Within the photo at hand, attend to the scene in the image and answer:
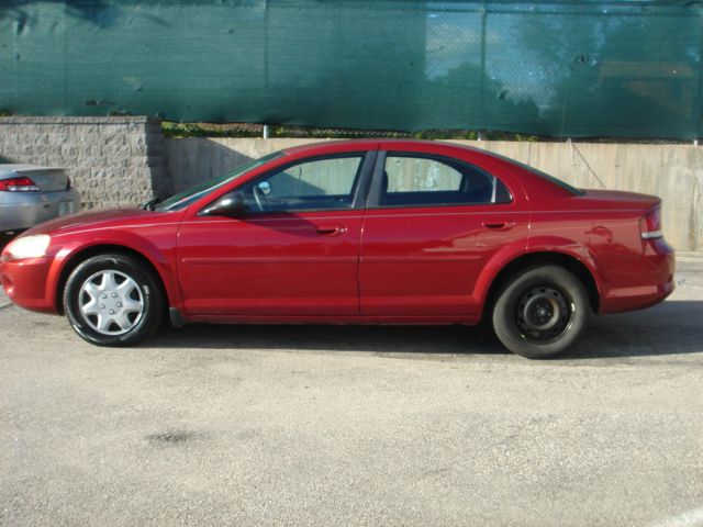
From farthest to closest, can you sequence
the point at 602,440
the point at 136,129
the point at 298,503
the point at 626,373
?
the point at 136,129
the point at 626,373
the point at 602,440
the point at 298,503

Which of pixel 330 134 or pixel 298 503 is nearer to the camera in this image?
pixel 298 503

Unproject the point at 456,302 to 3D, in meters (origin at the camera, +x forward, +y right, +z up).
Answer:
(5.63, 0.71, -0.27)

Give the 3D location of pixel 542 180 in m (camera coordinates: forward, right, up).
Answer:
(5.76, 1.33, 0.58)

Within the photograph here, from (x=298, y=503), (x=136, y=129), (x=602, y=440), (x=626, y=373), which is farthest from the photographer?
(x=136, y=129)

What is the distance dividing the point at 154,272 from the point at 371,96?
5.94m

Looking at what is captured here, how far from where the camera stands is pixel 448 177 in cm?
586

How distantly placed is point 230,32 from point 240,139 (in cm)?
145

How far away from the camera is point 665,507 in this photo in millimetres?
3596

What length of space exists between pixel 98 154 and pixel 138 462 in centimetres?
769

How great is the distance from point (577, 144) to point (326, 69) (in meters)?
3.39

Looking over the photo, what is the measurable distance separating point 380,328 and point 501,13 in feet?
19.0

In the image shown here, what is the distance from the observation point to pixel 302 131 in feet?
36.7

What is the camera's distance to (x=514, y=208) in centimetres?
562

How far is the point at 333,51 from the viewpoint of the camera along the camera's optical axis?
10.9 m

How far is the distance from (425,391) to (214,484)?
1.69 m

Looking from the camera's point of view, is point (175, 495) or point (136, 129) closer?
point (175, 495)

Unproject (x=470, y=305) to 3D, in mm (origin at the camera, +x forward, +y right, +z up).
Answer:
(5641, 813, -289)

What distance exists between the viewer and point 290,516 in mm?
3496

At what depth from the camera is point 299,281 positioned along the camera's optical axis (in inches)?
220

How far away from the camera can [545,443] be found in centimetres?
428

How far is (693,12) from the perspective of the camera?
10508 millimetres

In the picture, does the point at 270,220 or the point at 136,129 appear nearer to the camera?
the point at 270,220
